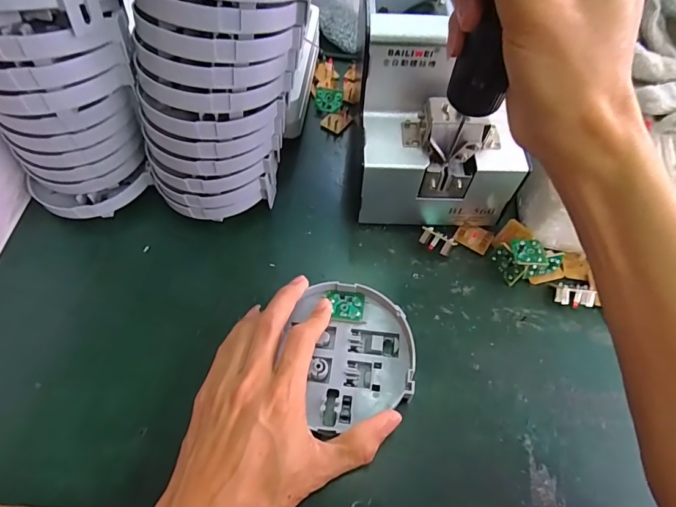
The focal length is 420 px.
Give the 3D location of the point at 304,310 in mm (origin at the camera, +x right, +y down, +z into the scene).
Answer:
(-26, 43, 314)

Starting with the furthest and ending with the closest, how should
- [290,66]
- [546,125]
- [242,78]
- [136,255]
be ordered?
[136,255] > [290,66] > [242,78] > [546,125]

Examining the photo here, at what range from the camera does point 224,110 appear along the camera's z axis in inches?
10.87

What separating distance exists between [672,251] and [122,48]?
32.8 centimetres

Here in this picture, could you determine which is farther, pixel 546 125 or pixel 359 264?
pixel 359 264

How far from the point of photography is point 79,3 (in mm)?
240

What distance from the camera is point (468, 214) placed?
353 millimetres

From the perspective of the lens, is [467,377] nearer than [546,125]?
No

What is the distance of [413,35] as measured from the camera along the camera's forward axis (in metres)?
0.277

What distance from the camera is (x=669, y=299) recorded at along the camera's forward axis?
0.178m

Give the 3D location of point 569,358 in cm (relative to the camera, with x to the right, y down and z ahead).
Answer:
(17.5, 7.9, 31.3)

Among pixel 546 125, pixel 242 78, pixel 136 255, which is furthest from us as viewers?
pixel 136 255

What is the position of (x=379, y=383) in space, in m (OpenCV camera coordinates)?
(0.028, 0.090, 0.287)

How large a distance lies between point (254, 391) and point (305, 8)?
249 mm

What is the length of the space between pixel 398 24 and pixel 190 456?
304mm

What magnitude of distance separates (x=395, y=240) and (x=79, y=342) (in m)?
0.262

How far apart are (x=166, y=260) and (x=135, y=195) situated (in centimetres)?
6.8

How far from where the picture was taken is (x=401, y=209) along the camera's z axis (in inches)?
14.06

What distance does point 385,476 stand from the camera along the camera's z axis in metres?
0.271

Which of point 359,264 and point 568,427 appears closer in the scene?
point 568,427

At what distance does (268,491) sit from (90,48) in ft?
0.935

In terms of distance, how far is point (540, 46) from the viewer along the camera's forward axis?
0.167 metres

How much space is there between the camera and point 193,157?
11.79 inches
